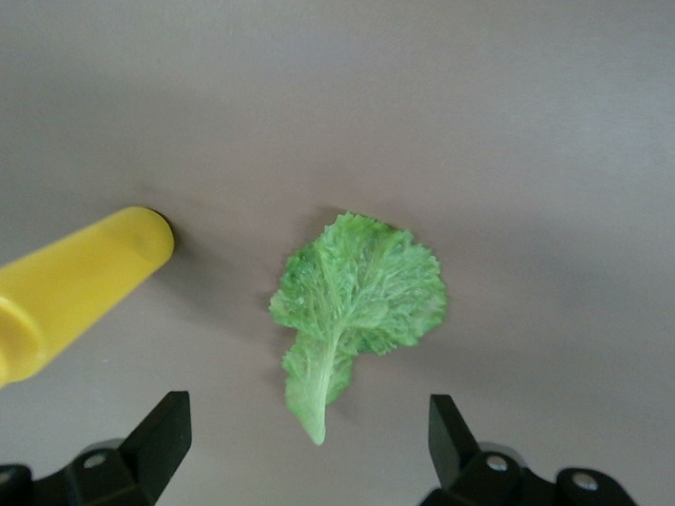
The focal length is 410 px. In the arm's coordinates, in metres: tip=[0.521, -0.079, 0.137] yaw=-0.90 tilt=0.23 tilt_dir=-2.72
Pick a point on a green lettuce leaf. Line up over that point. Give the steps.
Green lettuce leaf: pixel (362, 290)
Where the gripper would land: (332, 282)
Error right in the image ≈ 0.021 m
Error up in the image ≈ -0.006 m
Image right, in the arm's axes = (cos(yaw), sin(yaw)) = (cos(-0.90), sin(-0.90)) = (0.622, -0.783)
Image up, in the arm's axes = (-sin(yaw), cos(yaw)) = (0.783, 0.622)
Move = error right * image right + error up * image up = 0.021 * (0.622, -0.783) + (-0.006) * (0.783, 0.622) = (0.008, -0.020) m
Target = tip + move = (0.521, -0.079) + (0.008, -0.020) = (0.529, -0.099) m
Distance to move = sqrt(0.008^2 + (-0.020)^2) = 0.022 m
Lined up before the move (within 0.02 m)? 0.022 >= 0.02, so no
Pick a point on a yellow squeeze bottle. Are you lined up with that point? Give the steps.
Yellow squeeze bottle: pixel (57, 290)
Where the gripper would land: (332, 282)
Error right in the image ≈ -0.122 m
Error up in the image ≈ 0.034 m
Image right, in the arm's axes = (cos(yaw), sin(yaw)) = (cos(-0.90), sin(-0.90)) = (0.622, -0.783)
Image up, in the arm's axes = (-sin(yaw), cos(yaw)) = (0.783, 0.622)
Move = error right * image right + error up * image up = -0.122 * (0.622, -0.783) + 0.034 * (0.783, 0.622) = (-0.049, 0.117) m
Target = tip + move = (0.521, -0.079) + (-0.049, 0.117) = (0.472, 0.038) m
Distance to move = sqrt((-0.049)^2 + 0.117^2) = 0.127 m
Lined up (within 0.02 m)? 0.127 >= 0.02, so no
